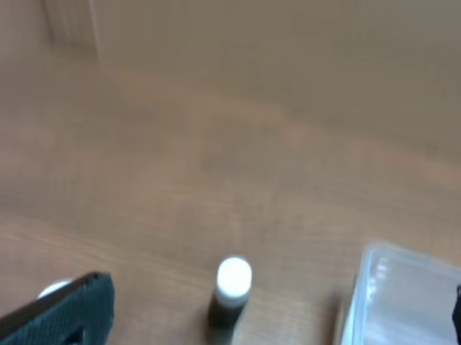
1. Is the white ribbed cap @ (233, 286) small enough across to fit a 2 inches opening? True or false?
true
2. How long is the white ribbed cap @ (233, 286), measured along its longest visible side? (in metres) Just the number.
0.042
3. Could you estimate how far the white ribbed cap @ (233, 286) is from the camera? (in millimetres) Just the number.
299
